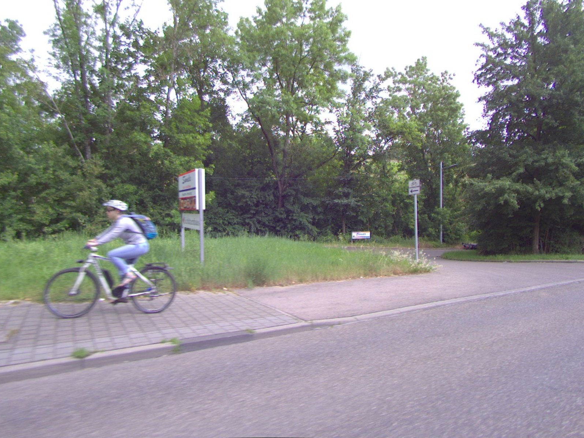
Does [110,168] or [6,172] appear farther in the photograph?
[110,168]

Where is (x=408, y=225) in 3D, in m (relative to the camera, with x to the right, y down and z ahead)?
(13.07, 0.71, 41.13)

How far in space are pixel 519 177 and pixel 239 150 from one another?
27.5m

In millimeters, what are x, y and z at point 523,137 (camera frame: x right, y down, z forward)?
(12651, -4317, 20525)

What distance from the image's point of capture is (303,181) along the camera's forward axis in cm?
3608

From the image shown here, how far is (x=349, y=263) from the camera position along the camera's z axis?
34.3ft

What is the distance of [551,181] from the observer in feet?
56.1

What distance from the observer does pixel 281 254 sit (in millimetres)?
11023

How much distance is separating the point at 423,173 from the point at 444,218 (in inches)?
230

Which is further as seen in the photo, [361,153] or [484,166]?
[361,153]

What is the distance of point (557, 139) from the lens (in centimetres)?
1840

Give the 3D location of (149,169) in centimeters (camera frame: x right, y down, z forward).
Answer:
(-872, -291, 2150)

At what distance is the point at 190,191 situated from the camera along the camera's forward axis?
9195 mm

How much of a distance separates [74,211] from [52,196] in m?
2.50

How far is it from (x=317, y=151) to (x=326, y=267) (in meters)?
25.3

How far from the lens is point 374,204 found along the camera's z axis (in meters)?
38.4

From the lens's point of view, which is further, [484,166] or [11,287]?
[484,166]

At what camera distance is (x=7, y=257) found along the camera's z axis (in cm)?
732

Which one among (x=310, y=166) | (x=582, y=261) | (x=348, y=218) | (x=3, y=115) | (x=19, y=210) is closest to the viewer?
(x=582, y=261)

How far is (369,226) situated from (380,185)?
4.82m

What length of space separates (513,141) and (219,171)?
27.4m

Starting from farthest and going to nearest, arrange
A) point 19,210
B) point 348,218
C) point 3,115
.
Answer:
1. point 348,218
2. point 19,210
3. point 3,115

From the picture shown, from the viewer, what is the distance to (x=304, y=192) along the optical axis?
38.9 meters
